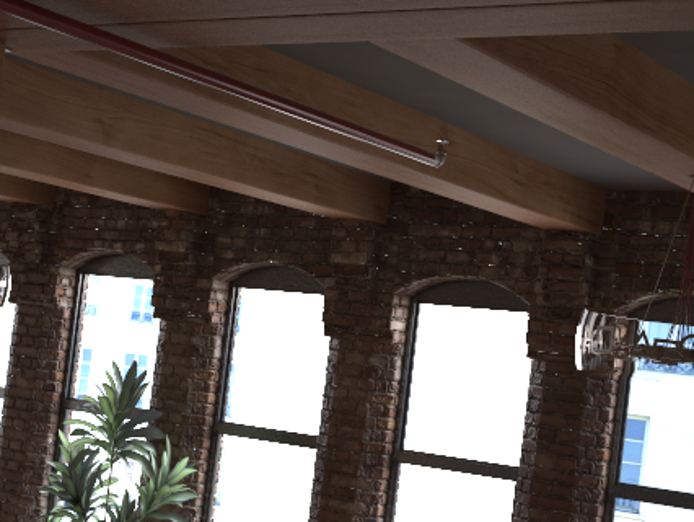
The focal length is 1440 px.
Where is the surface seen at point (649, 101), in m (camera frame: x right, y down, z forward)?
(1.04, -0.55, 5.00)

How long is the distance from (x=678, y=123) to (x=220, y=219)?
16.4ft

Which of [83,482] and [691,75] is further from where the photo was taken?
[83,482]

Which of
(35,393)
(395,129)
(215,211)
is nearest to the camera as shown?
(395,129)

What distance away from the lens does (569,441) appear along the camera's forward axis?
8.17 m

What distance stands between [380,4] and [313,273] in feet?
19.2

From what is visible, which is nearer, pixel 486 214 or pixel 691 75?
pixel 691 75

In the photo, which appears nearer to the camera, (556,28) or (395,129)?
(556,28)

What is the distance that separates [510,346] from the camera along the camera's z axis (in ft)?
28.5

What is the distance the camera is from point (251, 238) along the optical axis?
378 inches

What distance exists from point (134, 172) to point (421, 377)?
225 centimetres

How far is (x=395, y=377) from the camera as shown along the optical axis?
354 inches

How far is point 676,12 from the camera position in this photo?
10.6 feet

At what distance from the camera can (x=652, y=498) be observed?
8017 millimetres

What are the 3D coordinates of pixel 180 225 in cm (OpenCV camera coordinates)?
(-112, -23, 974)

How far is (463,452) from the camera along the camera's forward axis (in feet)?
28.8

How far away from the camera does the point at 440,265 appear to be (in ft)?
28.7

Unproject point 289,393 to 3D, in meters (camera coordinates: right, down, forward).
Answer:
(-0.38, 0.88, 9.57)

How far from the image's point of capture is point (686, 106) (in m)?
5.28

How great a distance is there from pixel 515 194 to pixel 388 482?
248 cm

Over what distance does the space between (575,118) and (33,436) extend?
6785 mm

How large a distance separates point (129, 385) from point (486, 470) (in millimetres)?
2333

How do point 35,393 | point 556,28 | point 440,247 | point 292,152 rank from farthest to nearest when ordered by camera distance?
1. point 35,393
2. point 440,247
3. point 292,152
4. point 556,28
